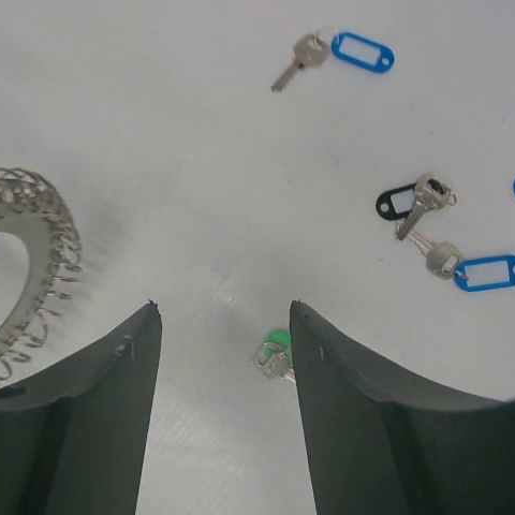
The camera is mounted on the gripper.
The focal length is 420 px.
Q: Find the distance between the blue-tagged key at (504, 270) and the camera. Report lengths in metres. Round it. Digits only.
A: 0.29
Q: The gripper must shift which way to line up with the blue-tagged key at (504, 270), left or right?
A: right
